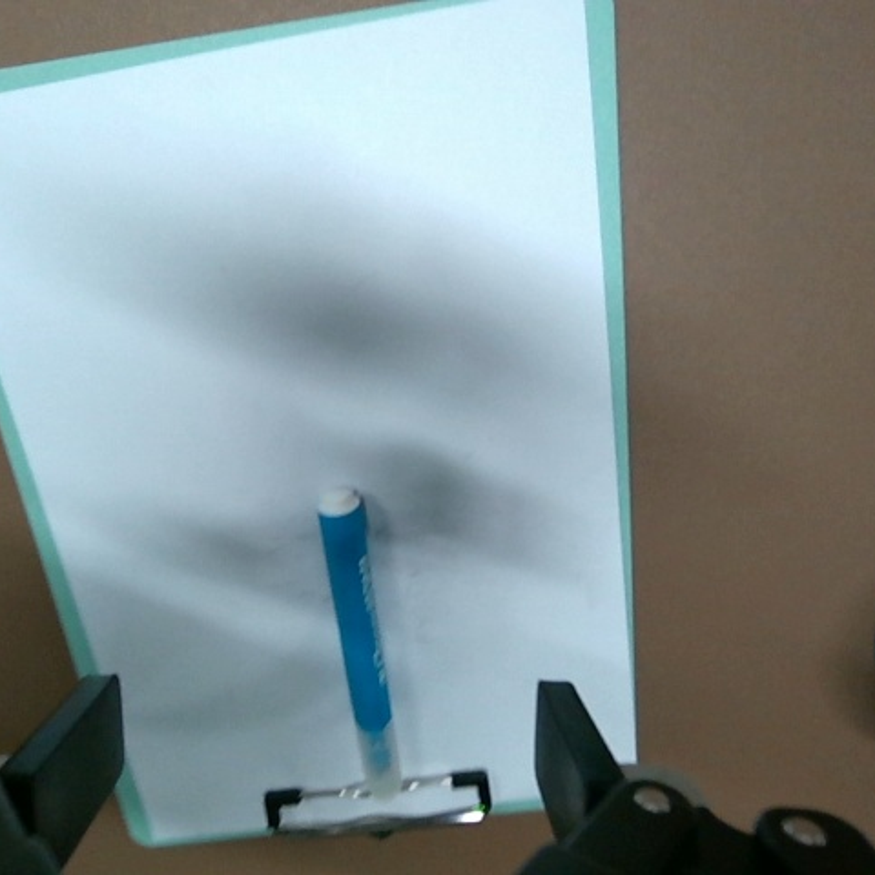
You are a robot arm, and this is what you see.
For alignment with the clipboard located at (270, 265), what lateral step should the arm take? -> Left 1.0 in
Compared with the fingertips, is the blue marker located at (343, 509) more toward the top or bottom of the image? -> Top
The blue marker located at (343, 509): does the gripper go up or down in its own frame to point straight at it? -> Up
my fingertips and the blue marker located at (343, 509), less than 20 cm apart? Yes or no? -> Yes
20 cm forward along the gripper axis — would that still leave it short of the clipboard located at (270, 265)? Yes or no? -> No
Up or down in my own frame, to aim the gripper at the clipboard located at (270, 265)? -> Up
